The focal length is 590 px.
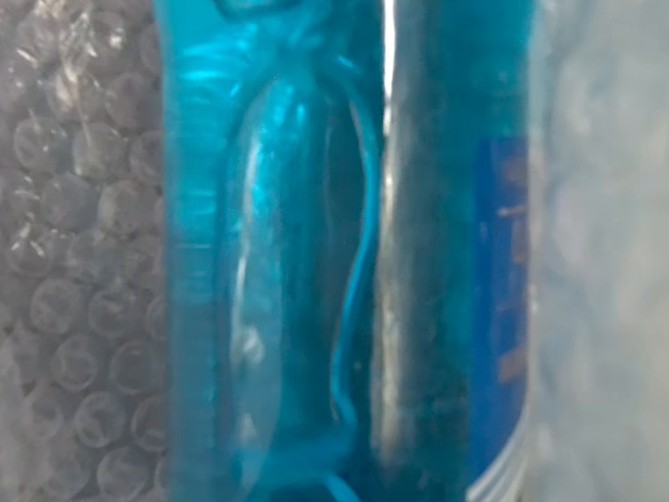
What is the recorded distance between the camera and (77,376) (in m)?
0.12

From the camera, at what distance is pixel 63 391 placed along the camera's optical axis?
12.3 cm

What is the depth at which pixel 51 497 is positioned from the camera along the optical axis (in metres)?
0.13

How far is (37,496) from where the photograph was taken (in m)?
0.13

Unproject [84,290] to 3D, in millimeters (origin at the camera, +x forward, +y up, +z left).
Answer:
(119, -7, 50)

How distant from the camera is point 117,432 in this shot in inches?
4.88

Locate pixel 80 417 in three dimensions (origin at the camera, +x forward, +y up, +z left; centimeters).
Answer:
(12.4, -3.2, 5.2)

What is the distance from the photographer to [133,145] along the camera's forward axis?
11.3 cm

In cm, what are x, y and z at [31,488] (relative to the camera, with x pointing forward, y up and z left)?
(12.8, -4.6, 6.3)

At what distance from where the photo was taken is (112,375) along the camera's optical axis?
12.2 cm

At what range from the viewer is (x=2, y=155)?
0.377ft

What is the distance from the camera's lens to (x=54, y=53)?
0.11 m
